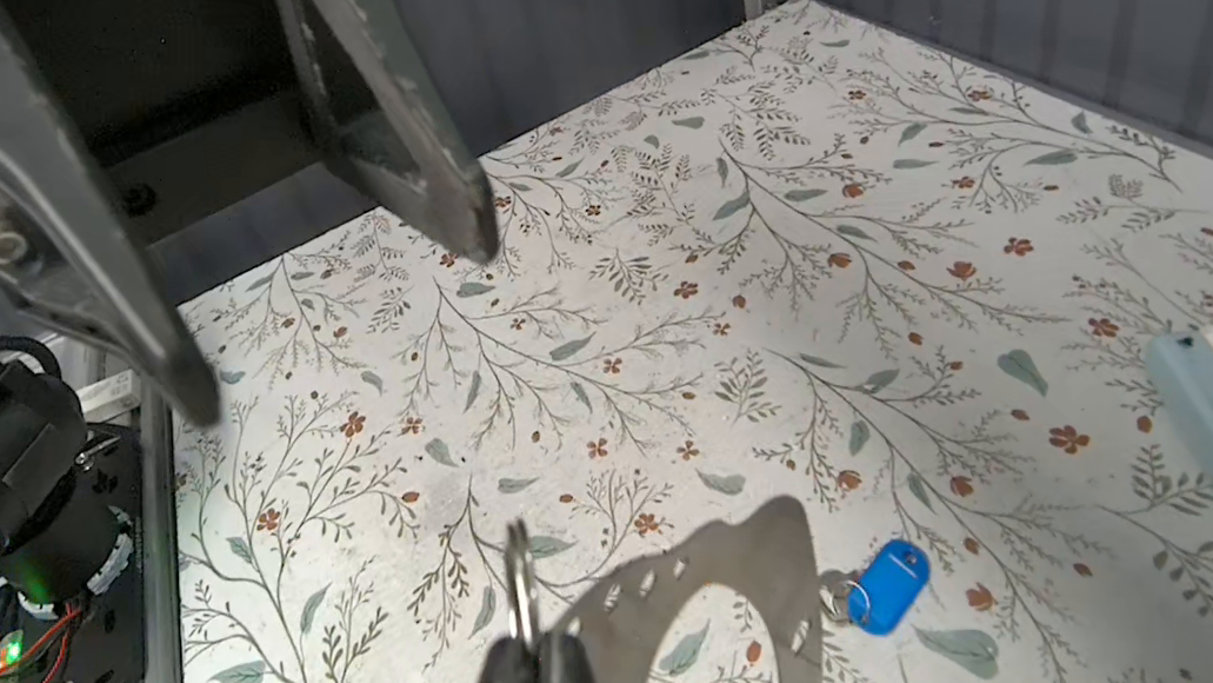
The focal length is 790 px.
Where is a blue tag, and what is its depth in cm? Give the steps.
Position in the image: (890, 584)
Opposite edges: (857, 627), (918, 549)
Size in the image = sqrt((918 - 857)^2 + (627 - 549)^2) = 99 px
Real size: about 4.7 cm
Distance from the camera = focal length * real size / size in the image = 790 * 4.7 / 99 = 37.5 cm
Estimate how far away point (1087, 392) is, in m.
0.422
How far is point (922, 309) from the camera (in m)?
0.493
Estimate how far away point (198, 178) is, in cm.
16.4
